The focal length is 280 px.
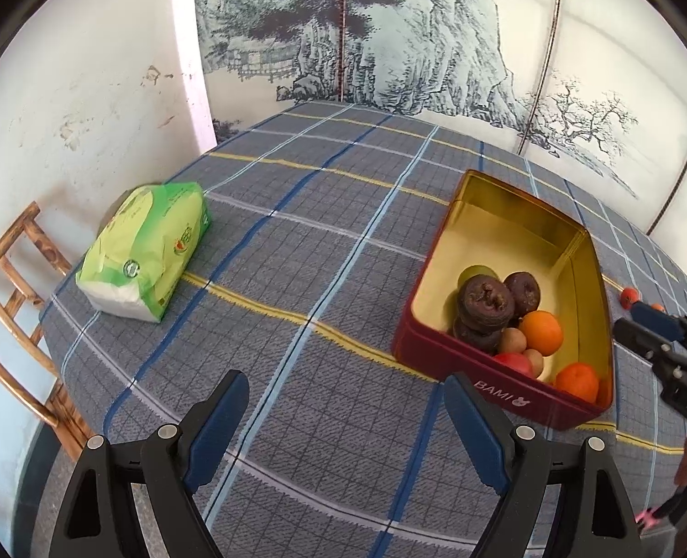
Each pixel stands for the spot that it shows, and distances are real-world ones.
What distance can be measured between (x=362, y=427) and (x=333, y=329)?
0.07m

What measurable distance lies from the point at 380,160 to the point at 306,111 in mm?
286

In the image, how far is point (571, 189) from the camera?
42.3cm

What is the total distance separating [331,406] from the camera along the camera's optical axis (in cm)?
16.8

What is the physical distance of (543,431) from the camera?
150 mm

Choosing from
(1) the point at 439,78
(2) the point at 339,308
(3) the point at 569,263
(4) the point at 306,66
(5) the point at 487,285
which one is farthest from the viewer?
(4) the point at 306,66

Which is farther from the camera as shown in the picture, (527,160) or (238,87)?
(238,87)

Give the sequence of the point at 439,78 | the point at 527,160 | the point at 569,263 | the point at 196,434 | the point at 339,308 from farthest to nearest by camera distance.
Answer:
the point at 439,78 → the point at 527,160 → the point at 569,263 → the point at 339,308 → the point at 196,434

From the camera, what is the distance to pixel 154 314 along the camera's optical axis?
0.19 meters

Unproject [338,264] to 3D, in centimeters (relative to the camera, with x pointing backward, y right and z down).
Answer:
(-24.7, -0.4, -1.3)

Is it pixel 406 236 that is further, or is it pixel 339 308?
pixel 406 236

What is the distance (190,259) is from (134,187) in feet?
2.51

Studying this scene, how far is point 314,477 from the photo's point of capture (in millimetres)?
137

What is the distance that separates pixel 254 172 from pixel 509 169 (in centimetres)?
43.1

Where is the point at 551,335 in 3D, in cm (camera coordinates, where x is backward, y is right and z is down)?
(-17.2, 16.2, 4.1)

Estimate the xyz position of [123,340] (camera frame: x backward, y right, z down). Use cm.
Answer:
(-18.5, -19.2, 5.0)

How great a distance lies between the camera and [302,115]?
52.3 cm

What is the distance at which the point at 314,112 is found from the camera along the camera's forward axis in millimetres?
534

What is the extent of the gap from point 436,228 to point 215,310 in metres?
0.23

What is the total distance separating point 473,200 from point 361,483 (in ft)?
1.05

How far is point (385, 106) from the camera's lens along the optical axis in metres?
0.63

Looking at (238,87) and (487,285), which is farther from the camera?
(238,87)

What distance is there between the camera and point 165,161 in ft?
2.56
